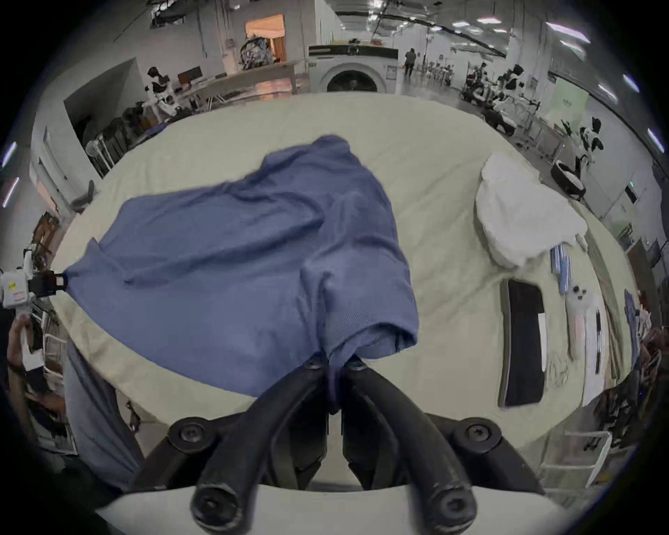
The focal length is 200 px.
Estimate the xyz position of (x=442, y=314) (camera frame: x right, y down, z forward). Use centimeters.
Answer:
(11.4, 5.0, 18.6)

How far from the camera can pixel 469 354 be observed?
0.532 feet

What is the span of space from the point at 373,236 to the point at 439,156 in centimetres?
28.9

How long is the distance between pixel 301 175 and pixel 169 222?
0.234m

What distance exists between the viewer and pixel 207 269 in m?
0.201

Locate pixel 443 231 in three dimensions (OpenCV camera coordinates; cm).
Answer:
(14.8, -4.9, 24.0)

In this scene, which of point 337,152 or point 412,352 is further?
point 337,152

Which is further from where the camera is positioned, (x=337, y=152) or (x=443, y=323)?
(x=337, y=152)

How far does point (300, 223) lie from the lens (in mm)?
236

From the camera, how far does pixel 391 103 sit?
21.28 inches

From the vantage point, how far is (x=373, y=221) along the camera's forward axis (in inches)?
9.38

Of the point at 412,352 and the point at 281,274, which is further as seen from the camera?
the point at 281,274

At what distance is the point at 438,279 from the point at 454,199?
160mm

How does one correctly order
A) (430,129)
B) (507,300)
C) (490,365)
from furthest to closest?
(430,129), (507,300), (490,365)

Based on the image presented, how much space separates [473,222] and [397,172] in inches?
5.87

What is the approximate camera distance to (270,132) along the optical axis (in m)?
0.414

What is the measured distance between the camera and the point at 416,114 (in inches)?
19.03

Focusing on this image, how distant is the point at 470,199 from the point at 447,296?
0.645 ft

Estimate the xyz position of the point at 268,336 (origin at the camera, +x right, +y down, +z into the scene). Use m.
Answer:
(-0.065, 0.067, 0.179)

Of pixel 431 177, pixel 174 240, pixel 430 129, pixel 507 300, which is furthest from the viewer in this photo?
pixel 430 129

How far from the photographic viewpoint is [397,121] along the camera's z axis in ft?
1.416

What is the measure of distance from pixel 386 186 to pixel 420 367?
25.2 centimetres

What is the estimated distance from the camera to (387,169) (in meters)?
0.308
